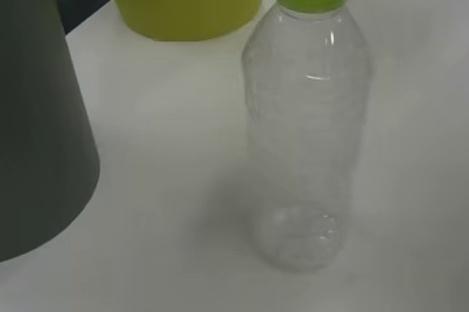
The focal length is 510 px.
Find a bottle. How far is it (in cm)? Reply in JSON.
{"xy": [306, 76], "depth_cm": 23.0}
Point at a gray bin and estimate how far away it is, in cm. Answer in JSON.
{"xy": [42, 157], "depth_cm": 32.8}
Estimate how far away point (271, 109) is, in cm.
24.6
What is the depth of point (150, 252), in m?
0.36
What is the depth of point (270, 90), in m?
0.24
